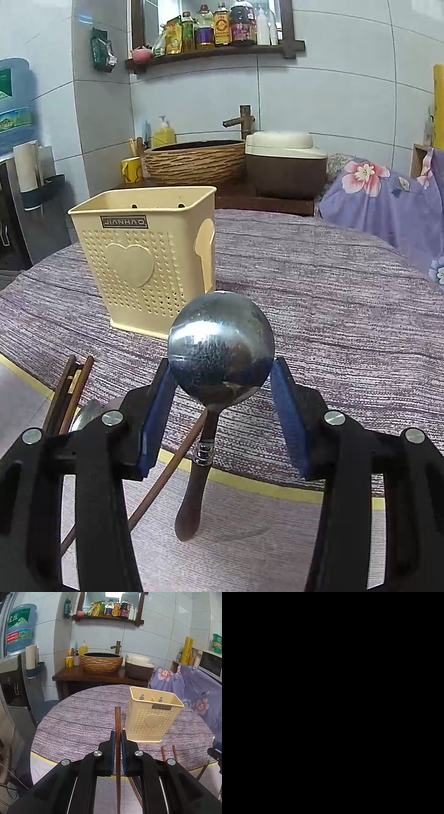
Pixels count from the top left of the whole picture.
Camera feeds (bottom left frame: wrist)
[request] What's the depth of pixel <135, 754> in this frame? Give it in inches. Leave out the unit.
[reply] 2.8
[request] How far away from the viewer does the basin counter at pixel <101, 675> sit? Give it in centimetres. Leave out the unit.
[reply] 79.8
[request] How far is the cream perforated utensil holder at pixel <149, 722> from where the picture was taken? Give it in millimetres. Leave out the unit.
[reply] 254
